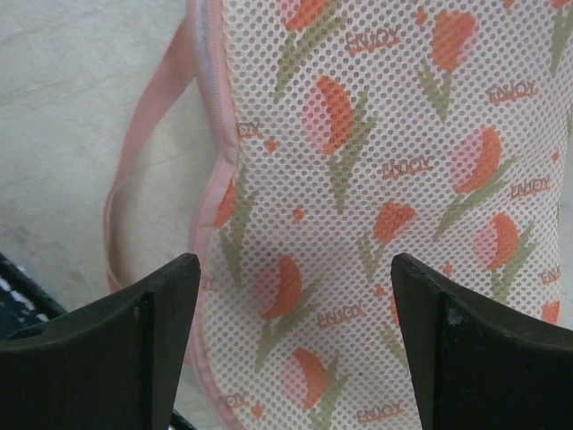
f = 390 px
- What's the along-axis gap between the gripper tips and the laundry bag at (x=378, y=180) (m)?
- 0.035 meters
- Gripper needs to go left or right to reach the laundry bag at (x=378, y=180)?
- right
